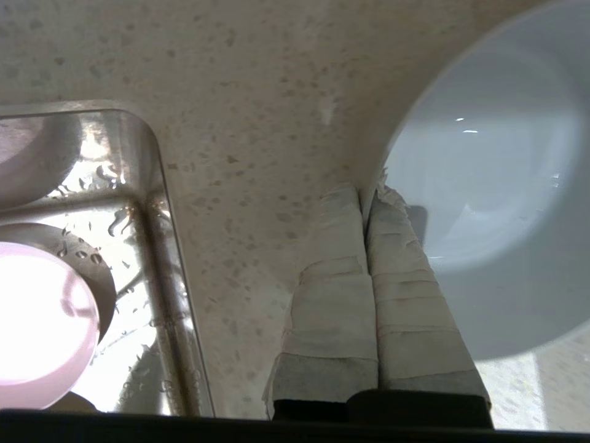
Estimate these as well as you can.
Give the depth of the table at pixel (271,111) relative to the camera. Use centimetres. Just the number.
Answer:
16.9
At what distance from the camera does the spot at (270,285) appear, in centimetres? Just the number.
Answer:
17.2
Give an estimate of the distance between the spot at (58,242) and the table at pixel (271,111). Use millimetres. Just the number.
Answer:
222
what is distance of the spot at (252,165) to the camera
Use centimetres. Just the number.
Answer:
16.7
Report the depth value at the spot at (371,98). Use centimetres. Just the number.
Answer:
18.2
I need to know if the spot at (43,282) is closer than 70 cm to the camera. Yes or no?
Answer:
yes
